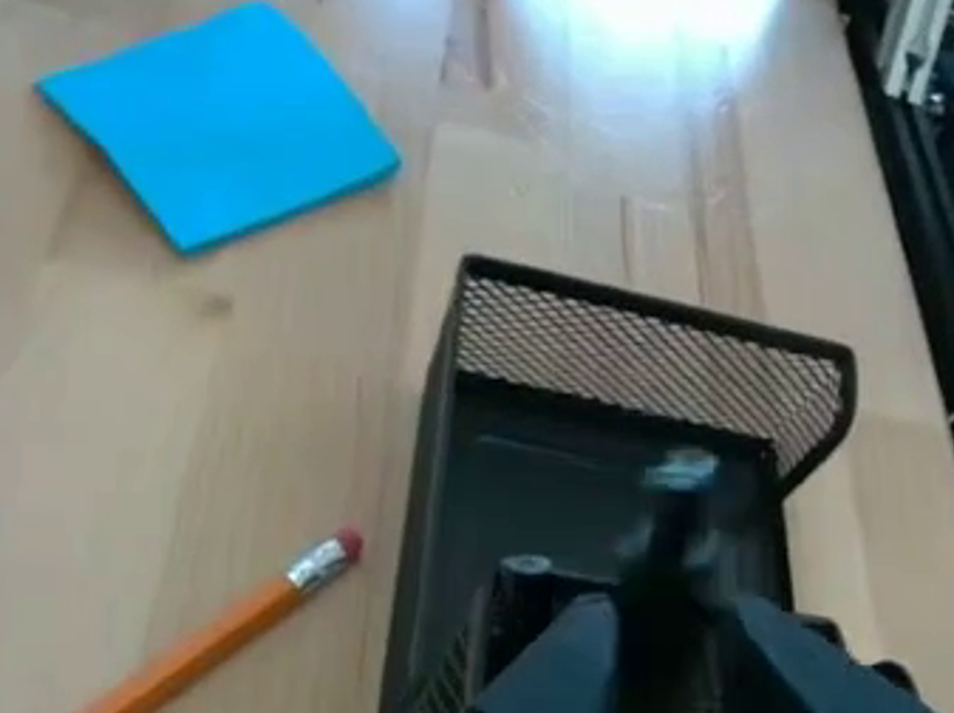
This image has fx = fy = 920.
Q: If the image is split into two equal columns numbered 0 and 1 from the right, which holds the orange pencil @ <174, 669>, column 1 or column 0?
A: Column 1
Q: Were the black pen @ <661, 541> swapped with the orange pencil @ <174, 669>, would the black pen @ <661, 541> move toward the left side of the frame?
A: Yes
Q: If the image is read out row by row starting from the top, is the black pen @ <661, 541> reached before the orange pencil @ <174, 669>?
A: Yes
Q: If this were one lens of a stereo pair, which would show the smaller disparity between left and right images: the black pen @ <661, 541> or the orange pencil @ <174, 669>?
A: The orange pencil
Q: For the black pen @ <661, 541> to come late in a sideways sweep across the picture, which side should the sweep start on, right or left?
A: Left
